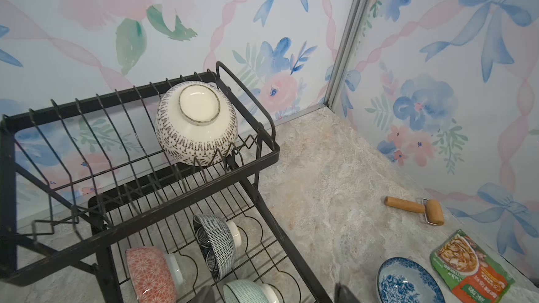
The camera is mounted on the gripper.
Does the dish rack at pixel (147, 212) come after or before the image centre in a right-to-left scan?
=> after
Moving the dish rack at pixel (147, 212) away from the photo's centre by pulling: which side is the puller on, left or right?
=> left
